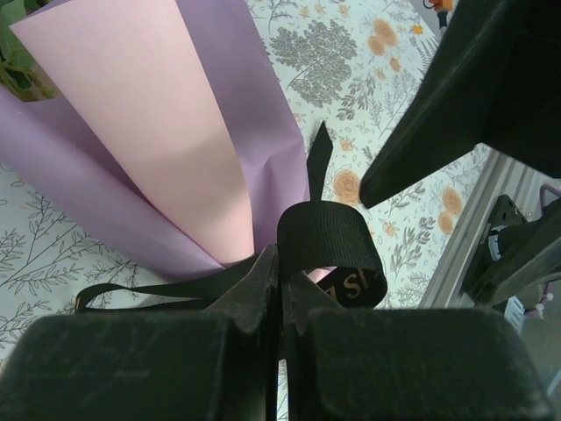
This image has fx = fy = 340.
Q: Work out how far the ribbon near (329, 239) is from the camera's viewpoint. Give it in inches. Roughly is fine. Leave out the unit.
A: 4
Q: Work out how far pixel (287, 174) is from the camera's viewpoint. Give it in inches. Roughly is fine. Leave out the unit.
A: 11
Q: Work out how far pixel (340, 38) is from the camera's viewpoint. Give it in inches. Roughly is fine. Leave out the unit.
A: 18
Q: Work out how far pixel (15, 310) is from the camera's viewpoint. Give it in inches. Roughly is fine. Leave out the unit.
A: 8
Q: Work out how far pixel (332, 26) is from the camera's viewpoint. Give it in inches. Roughly is fine. Leave out the unit.
A: 18
Q: Work out how far pixel (110, 253) is from the camera's viewpoint. Give it in inches. Roughly is fine. Leave out the unit.
A: 10
Q: Which one is deeper in the image, pixel (361, 187) or pixel (106, 111)?
A: pixel (106, 111)
